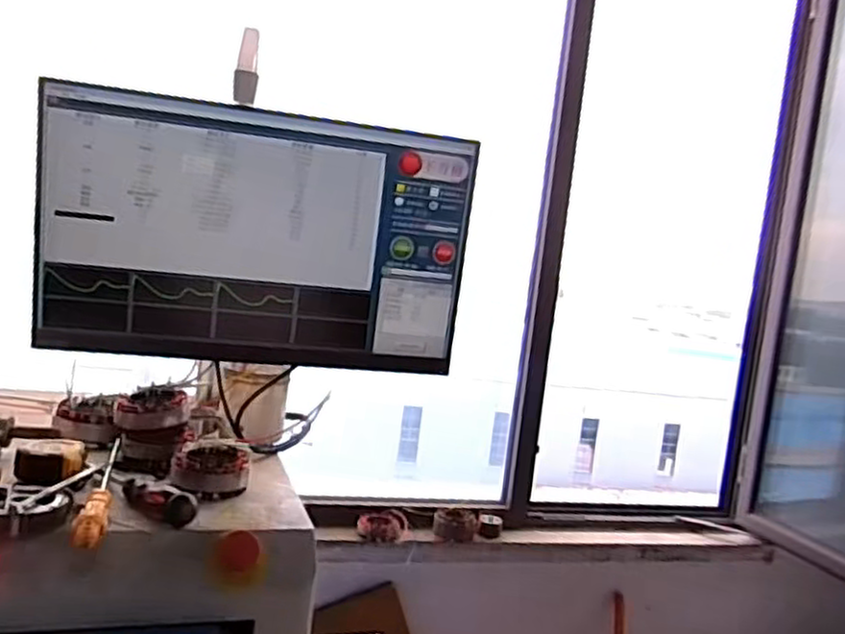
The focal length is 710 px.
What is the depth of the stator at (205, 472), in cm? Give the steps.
Edge pixels: (170, 469), (250, 468)
Physical size parallel to the image plane ≈ 9.2 cm
Apparent size = √((250 − 170)² + (469 − 468)²) = 80 px
Distance = focal length × physical size / apparent size = 710 × 9.2 / 80 = 81.6 cm
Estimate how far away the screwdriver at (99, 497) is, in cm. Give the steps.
Edge pixels: (120, 443), (70, 540)
Physical size parallel to the image plane ≈ 11.5 cm
Apparent size = √((120 − 70)² + (540 − 443)²) = 109 px
Distance = focal length × physical size / apparent size = 710 × 11.5 / 109 = 74.9 cm
